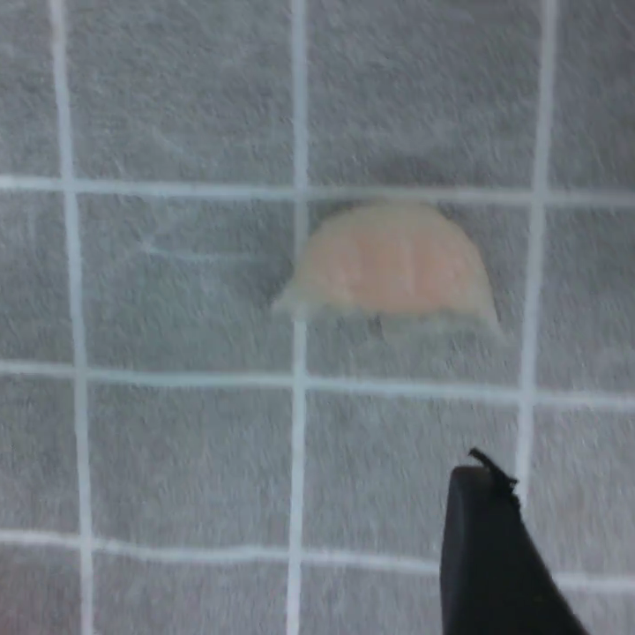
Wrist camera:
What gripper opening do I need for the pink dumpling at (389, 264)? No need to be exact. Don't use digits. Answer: Three centimetres
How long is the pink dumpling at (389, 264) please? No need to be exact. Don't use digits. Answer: Four centimetres
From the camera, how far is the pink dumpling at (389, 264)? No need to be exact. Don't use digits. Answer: Sixteen centimetres
